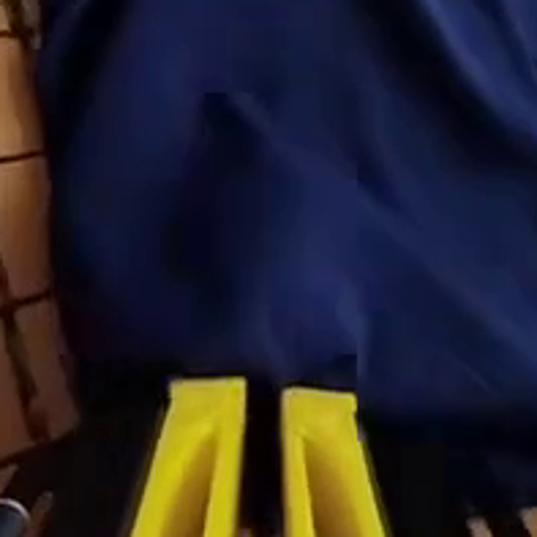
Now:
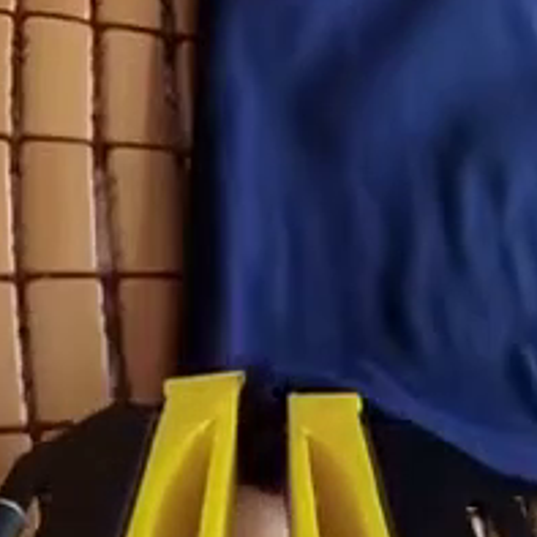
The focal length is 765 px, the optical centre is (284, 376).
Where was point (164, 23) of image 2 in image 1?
out of view
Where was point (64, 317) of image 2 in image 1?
out of view
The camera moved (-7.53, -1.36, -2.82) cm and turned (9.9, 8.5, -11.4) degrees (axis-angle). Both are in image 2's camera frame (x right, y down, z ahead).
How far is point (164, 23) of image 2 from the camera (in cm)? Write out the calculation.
In image 1: out of view, so can't triangulate
Depth by eye: about 22.3 cm
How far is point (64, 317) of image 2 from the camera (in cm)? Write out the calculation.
In image 1: out of view, so can't triangulate
Depth by eye: about 19.2 cm
